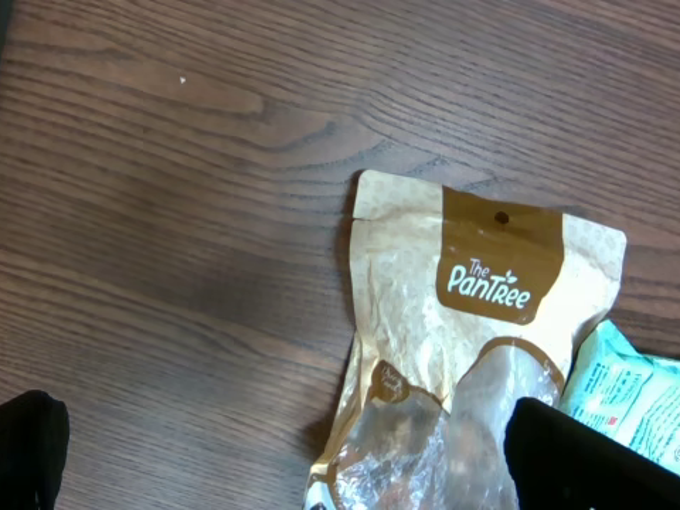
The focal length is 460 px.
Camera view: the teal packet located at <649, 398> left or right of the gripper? Going by the photo, right.
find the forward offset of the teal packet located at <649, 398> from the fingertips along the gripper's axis Still 4 in.
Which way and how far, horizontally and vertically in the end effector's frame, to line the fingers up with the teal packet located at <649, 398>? The gripper should go 8 in right and 4 in down.
